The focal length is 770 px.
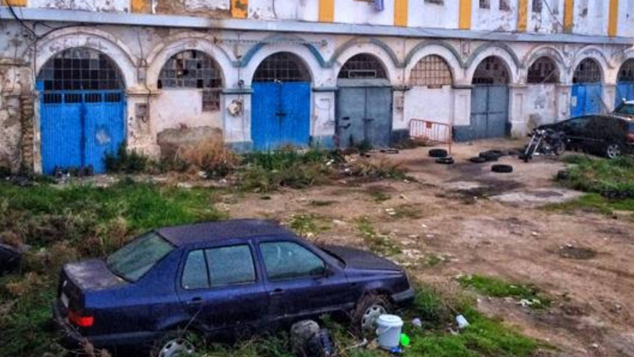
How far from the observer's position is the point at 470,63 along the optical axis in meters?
26.3

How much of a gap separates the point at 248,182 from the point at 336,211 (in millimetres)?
2981

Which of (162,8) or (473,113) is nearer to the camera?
(162,8)

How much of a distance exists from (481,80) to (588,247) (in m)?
14.9

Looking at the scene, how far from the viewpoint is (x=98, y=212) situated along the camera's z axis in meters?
13.6

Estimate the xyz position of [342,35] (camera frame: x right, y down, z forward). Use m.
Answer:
(0.75, -4.29, 23.11)

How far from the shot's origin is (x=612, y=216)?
15.6 meters

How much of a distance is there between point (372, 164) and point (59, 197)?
7.94 m

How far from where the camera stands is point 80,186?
16.4 metres

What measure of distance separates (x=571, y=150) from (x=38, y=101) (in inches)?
625

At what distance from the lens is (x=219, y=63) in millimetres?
20951

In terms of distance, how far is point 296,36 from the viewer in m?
22.1

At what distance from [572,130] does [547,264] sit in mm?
13148

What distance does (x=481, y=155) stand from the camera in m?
22.3

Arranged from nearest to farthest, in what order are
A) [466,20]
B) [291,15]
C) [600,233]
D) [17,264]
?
[17,264] → [600,233] → [291,15] → [466,20]

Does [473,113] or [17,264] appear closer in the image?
[17,264]

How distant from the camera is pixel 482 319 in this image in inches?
366

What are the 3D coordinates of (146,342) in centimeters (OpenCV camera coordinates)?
(-163, 156, 740)

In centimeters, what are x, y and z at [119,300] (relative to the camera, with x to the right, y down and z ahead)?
(-186, 115, 734)

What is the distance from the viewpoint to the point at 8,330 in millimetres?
8454

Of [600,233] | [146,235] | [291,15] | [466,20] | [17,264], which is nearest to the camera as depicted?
[146,235]

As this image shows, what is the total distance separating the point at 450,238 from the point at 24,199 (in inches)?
311

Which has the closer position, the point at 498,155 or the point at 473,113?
the point at 498,155
